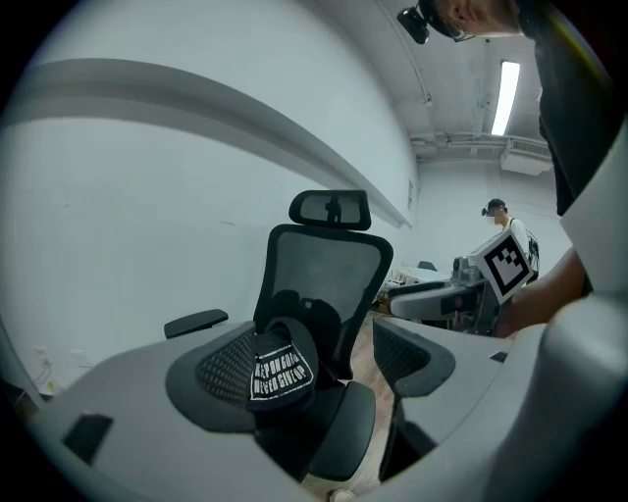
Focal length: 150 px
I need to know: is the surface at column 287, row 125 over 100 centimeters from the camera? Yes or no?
No
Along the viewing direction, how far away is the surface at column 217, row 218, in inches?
About 20.4 inches
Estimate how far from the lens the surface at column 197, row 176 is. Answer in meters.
About 0.427 meters
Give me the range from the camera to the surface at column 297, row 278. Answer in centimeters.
About 57.8 centimeters
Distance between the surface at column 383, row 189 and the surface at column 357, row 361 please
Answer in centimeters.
About 155.0 centimeters
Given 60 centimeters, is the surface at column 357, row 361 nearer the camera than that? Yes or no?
No
